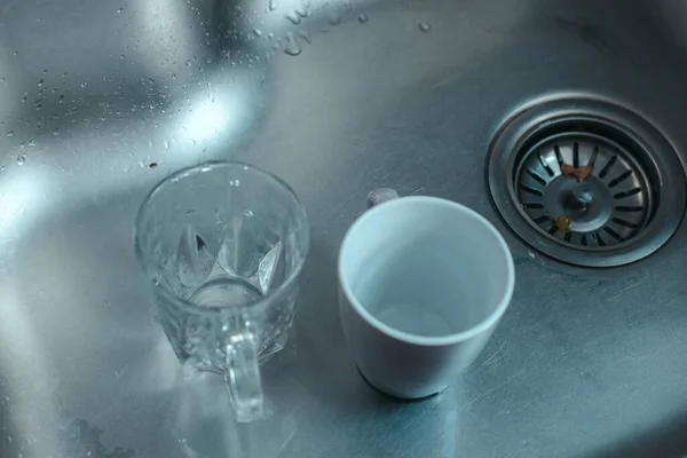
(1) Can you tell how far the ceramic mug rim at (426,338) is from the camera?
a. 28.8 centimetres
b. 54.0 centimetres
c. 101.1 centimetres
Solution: b
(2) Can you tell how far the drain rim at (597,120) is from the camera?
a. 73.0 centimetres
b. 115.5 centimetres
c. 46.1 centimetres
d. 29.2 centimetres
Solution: a
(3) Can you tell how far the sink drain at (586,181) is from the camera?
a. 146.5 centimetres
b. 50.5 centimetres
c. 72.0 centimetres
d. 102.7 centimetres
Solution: c
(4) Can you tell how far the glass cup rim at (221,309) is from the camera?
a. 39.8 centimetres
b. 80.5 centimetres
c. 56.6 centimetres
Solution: c
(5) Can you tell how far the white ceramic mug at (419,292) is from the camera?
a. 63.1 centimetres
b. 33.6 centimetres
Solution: a
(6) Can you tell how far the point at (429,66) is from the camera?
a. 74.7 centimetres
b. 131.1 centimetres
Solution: a
